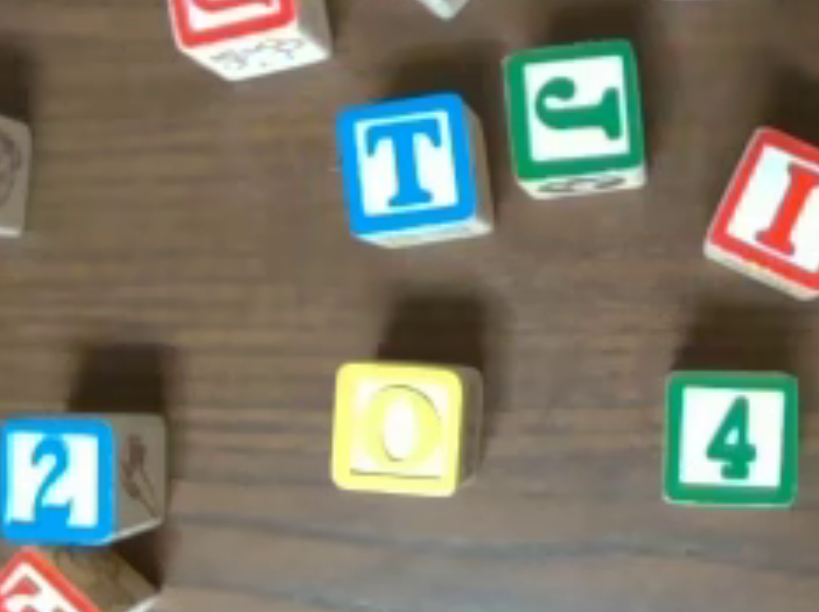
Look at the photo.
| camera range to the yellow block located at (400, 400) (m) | 0.269 |
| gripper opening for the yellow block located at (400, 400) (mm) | 32 |
